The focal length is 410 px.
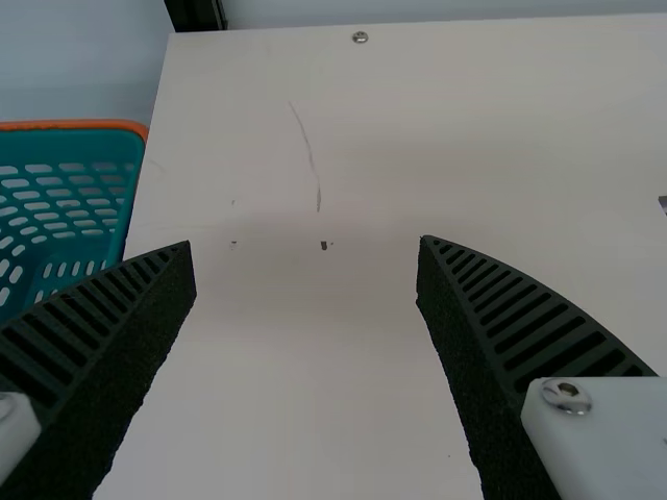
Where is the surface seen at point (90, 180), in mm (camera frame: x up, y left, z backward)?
(66, 256, -424)

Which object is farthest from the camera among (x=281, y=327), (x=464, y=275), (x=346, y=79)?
(x=346, y=79)

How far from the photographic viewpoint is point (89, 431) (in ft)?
0.254

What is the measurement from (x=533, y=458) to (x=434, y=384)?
0.558ft

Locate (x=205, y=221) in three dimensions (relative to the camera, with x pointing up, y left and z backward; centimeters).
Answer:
(1.5, 8.6, -27.3)

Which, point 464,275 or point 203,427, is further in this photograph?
point 203,427

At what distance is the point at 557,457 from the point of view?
0.060 m

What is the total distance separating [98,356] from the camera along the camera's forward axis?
0.081 metres

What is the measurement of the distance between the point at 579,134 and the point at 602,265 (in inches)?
4.31

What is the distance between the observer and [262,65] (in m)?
0.341

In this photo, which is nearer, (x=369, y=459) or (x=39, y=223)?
(x=369, y=459)

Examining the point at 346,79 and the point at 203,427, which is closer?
the point at 203,427

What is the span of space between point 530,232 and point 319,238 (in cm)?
14.2

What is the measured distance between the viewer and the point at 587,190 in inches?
11.28

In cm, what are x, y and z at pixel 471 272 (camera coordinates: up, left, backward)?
(-0.8, -3.7, -10.8)

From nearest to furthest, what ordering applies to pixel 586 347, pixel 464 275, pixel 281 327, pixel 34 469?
pixel 34 469 → pixel 586 347 → pixel 464 275 → pixel 281 327

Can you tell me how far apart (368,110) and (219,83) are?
0.408 feet

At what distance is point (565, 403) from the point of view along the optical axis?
0.213 feet

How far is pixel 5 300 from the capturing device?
0.465m

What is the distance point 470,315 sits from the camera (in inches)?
3.72

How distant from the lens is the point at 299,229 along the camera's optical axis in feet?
0.887

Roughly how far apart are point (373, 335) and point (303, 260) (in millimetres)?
64

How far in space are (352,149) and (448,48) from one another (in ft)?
0.465
